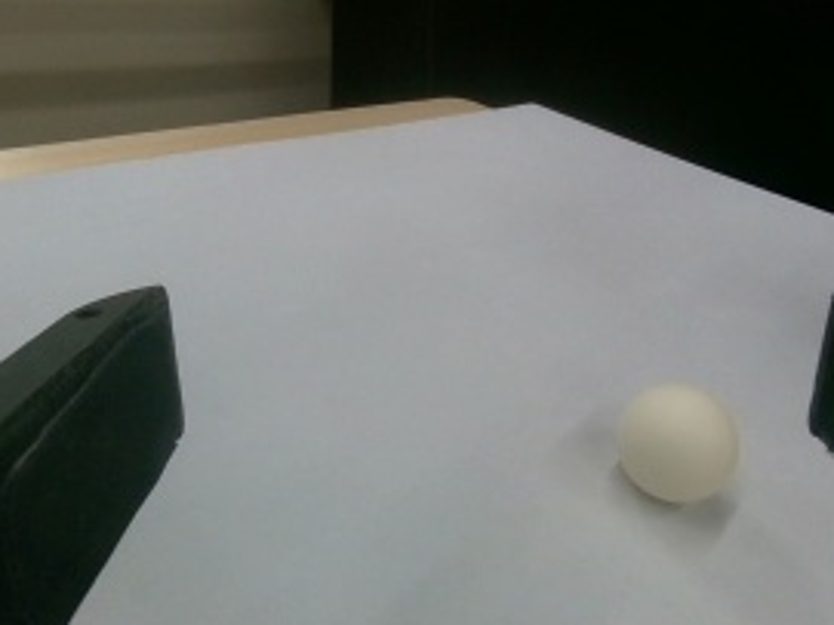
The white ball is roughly 3.7 centimetres across.
